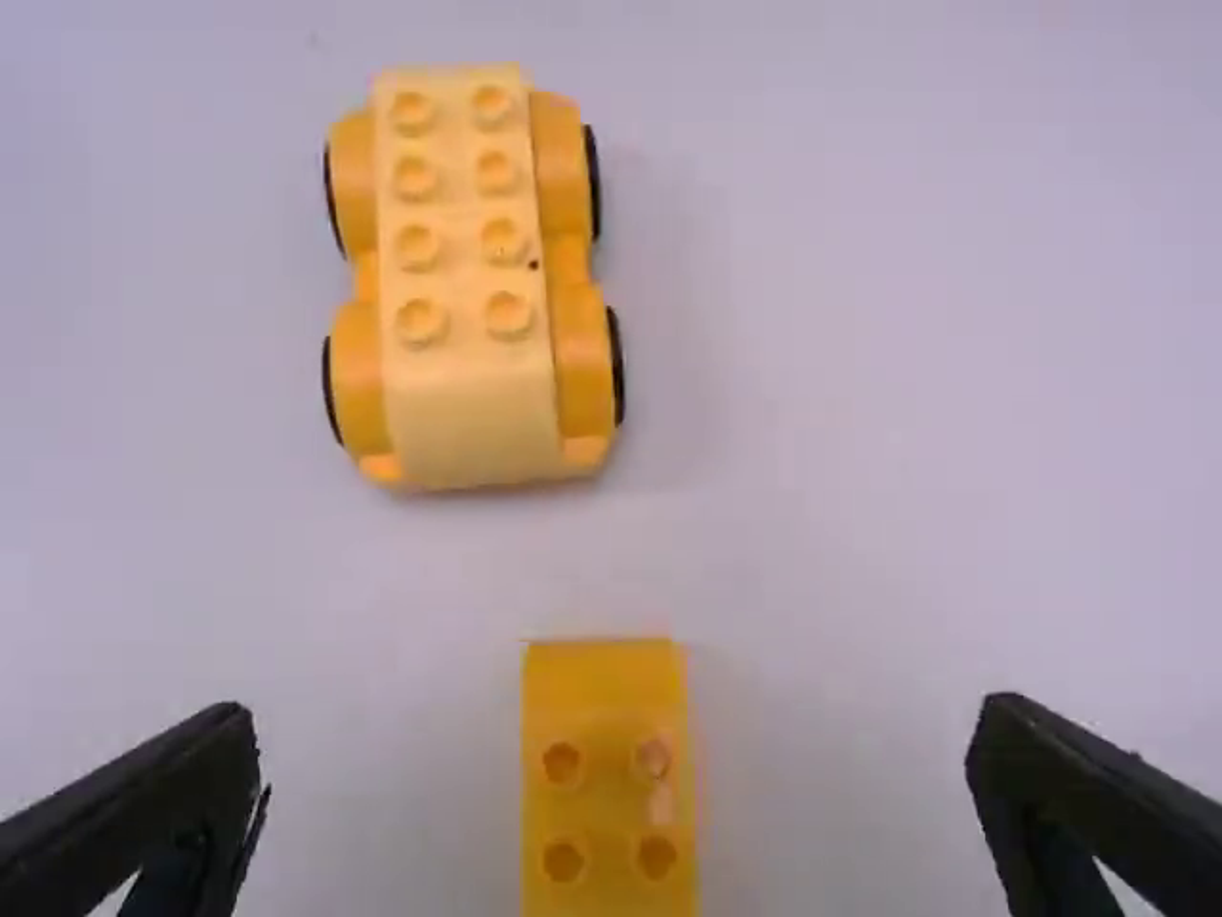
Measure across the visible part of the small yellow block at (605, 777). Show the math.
Real size ≈ 3.0 cm
Endpoints: (522, 777), (694, 777)
Size in pixels = 694 − 522 = 172 px
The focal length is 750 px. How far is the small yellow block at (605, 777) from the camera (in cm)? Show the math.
Depth = focal length × real size ÷ size in pixels = 750 × 3.0 ÷ 172 = 13.1 cm
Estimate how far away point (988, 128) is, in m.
0.211
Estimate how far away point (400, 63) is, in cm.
20.6
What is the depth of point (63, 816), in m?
0.065
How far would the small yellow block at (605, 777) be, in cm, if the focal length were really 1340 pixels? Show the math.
Depth = focal length × real size ÷ size in pixels = 1340 × 3.0 ÷ 172 = 23.4 cm
